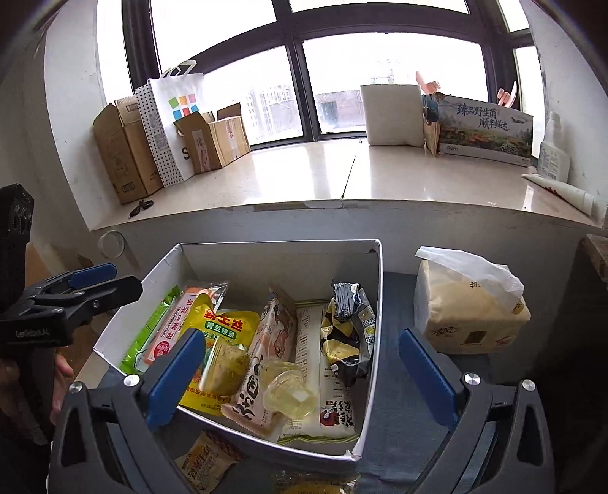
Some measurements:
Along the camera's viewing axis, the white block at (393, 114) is 0.485m out.
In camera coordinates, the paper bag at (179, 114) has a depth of 0.609m.
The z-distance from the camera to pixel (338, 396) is 0.190m.
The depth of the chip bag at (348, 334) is 0.201m.
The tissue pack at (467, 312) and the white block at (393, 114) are 0.536m apart.
